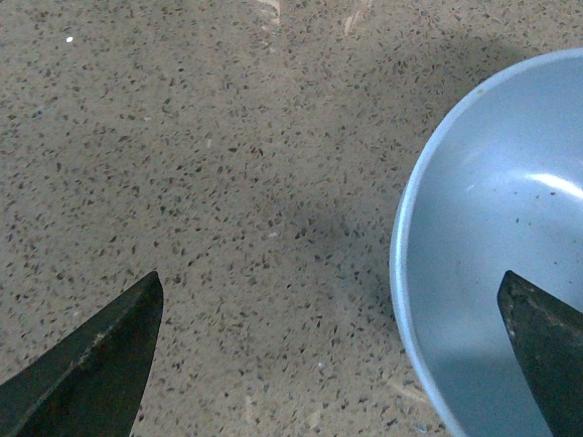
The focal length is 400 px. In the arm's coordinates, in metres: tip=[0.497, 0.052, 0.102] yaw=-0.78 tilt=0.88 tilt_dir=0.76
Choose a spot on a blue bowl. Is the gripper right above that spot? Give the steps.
Blue bowl: pixel (506, 192)
Where the gripper would land: (303, 308)
Error right in the picture ≈ 0.084 m
Error up in the picture ≈ 0.047 m
Picture right, in the arm's axes = (cos(yaw), sin(yaw)) = (cos(-0.78), sin(-0.78)) = (0.711, -0.703)
Picture up, in the arm's axes = (-sin(yaw), cos(yaw)) = (0.703, 0.711)
Move = error right · picture right + error up · picture up = 0.084 · (0.711, -0.703) + 0.047 · (0.703, 0.711) = (0.093, -0.026) m
New position = tip + move = (0.497, 0.052) + (0.093, -0.026) = (0.590, 0.026) m
Length of the move = √(0.093² + (-0.026)²) = 0.097 m
Lined up (within 0.02 m)? 0.097 ≥ 0.02, so no
